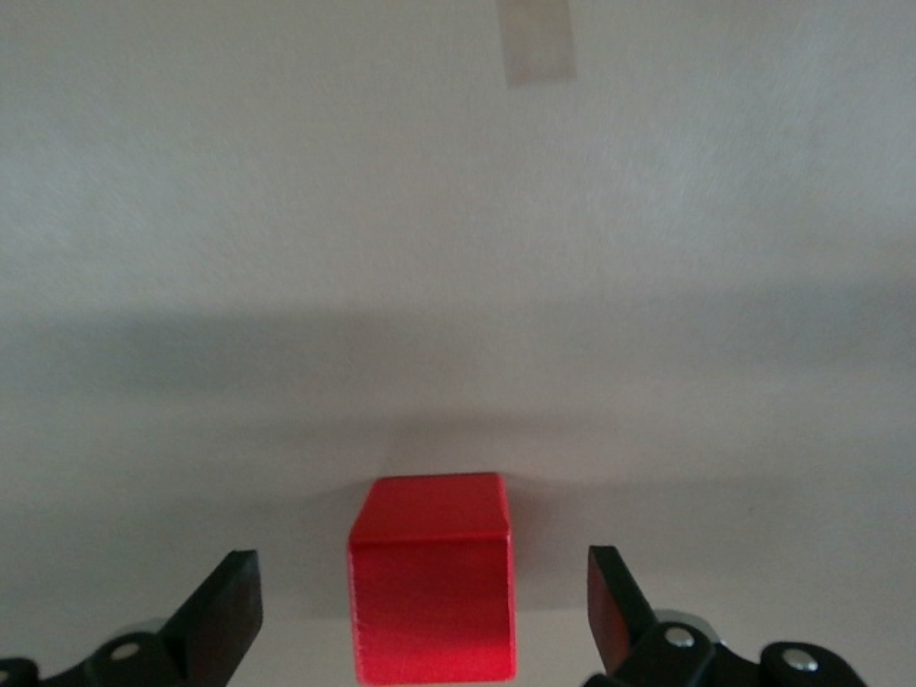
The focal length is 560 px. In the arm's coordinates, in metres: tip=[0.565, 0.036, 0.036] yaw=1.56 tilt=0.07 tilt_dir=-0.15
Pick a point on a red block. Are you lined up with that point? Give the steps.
Red block: pixel (431, 576)
Where the gripper would land: (427, 559)
Offset right in the picture ~ 0.001 m
Offset up in the picture ~ -0.003 m
Picture right, in the arm's axes = (cos(yaw), sin(yaw)) = (cos(1.56), sin(1.56)) = (0.011, 1.000)
Picture up, in the arm's axes = (-sin(yaw), cos(yaw)) = (-1.000, 0.011)
Move = offset right * picture right + offset up * picture up = 0.001 * (0.011, 1.000) + (-0.003) * (-1.000, 0.011) = (0.003, 0.001) m
Target = tip + move = (0.565, 0.036) + (0.003, 0.001) = (0.568, 0.037) m
Distance to move = sqrt(0.003**2 + 0.001**2) = 0.003 m
Lined up (within 0.02 m)? 0.003 < 0.02, so yes
